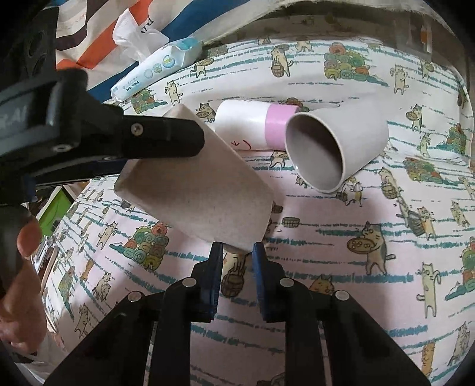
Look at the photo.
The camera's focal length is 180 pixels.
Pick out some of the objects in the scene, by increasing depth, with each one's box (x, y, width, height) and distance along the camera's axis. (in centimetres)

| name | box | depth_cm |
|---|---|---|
| white cup | [285, 97, 104, 96] | 20.4 |
| white cup | [214, 100, 85, 51] | 22.3 |
| baby wipes pack | [111, 37, 91, 65] | 23.2 |

